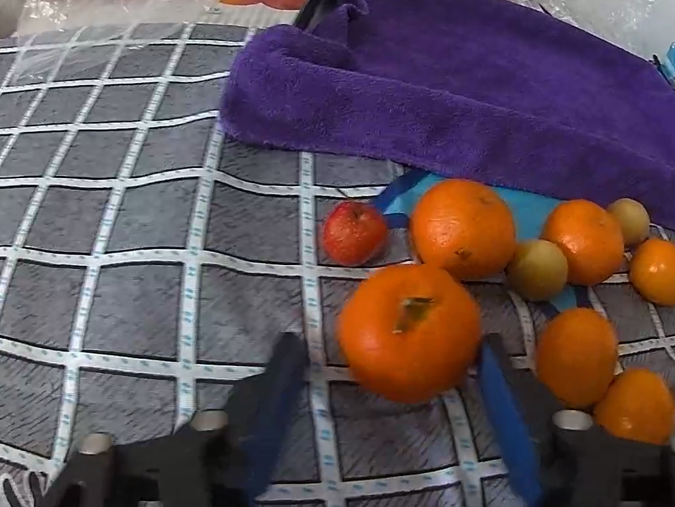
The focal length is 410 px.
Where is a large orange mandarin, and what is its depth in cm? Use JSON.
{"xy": [409, 327], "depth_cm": 10.3}
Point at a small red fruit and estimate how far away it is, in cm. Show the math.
Location: (354, 229)
Opposite edges: (329, 257), (376, 210)
Span in the image = √((376 - 329)² + (257 - 210)²) = 66 px
Physical span ≈ 2.3 cm
Distance from the camera = focal length · physical span / span in the image = 410 · 2.3 / 66 = 14.3 cm
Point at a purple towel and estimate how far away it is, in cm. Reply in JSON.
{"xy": [449, 80], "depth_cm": 24.2}
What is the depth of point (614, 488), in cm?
5.4
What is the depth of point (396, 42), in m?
0.26
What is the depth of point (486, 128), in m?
0.17
